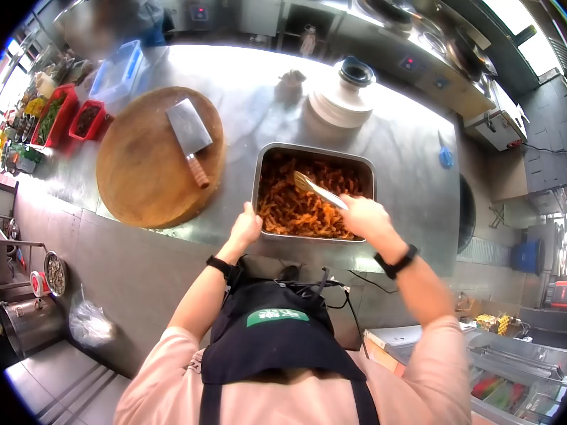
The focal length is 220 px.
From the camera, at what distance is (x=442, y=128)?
0.860m

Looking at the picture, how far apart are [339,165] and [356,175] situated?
0.071 m

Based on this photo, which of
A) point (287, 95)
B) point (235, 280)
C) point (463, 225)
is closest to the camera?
point (235, 280)

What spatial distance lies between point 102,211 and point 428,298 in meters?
0.989

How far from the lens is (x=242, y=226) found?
496 mm

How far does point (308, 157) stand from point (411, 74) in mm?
1591

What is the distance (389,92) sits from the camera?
884 millimetres

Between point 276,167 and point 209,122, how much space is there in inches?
9.88

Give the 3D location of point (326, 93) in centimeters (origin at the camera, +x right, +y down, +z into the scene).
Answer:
(14.6, -41.5, 67.0)

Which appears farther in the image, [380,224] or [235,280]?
[235,280]

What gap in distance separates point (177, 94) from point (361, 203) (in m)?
0.680

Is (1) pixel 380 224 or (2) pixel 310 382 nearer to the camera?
(2) pixel 310 382

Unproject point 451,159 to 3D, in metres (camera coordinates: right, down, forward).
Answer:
(0.828, -0.264, 0.818)

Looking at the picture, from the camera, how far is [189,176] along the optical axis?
57.2cm

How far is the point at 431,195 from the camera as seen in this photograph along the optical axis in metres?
0.772

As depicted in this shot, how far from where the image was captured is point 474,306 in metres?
1.669

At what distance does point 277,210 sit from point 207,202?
0.728 ft

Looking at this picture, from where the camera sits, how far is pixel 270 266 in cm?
142.6

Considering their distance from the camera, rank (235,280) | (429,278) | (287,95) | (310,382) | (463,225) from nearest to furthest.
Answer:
(310,382) < (429,278) < (235,280) < (287,95) < (463,225)

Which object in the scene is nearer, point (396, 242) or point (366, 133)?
point (396, 242)

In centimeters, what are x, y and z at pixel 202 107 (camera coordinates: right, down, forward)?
(-26.4, -33.2, 60.5)

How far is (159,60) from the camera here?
768 millimetres

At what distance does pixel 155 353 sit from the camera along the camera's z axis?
0.844 feet
